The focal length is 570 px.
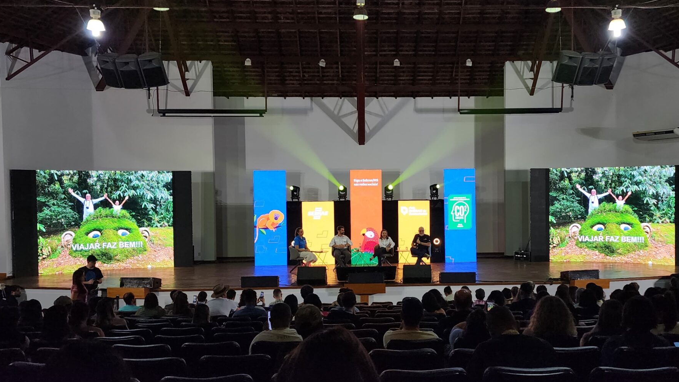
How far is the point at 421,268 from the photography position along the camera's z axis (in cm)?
1226

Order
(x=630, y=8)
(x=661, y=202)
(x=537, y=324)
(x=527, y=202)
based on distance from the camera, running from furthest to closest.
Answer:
(x=527, y=202) → (x=661, y=202) → (x=630, y=8) → (x=537, y=324)

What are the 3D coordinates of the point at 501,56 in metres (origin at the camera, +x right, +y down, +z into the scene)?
(4.56, -3.76, 15.86)

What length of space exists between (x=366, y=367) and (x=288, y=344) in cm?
268

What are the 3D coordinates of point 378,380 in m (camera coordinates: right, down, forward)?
(0.10, 0.49, 1.45)

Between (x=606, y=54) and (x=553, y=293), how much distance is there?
17.1ft

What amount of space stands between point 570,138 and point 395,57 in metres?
5.52

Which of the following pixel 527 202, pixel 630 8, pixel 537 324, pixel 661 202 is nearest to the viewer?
pixel 537 324

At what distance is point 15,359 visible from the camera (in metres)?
4.18

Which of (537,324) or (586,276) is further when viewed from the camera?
(586,276)

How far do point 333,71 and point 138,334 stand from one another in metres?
12.6

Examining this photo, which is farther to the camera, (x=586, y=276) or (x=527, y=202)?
(x=527, y=202)

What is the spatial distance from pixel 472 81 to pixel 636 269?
712 centimetres

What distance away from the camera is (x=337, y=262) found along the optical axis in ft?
45.0

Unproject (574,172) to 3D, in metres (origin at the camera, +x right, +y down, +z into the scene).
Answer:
(6.51, -0.51, 15.39)

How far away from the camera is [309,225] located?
16.6 metres

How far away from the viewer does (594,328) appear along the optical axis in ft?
14.3

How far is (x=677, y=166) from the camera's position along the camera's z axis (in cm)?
1420

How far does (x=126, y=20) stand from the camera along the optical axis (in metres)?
15.0

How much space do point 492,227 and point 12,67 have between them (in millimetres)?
13621

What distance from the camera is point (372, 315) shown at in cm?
743

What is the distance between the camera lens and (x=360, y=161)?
17.6 metres

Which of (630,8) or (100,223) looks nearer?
(630,8)
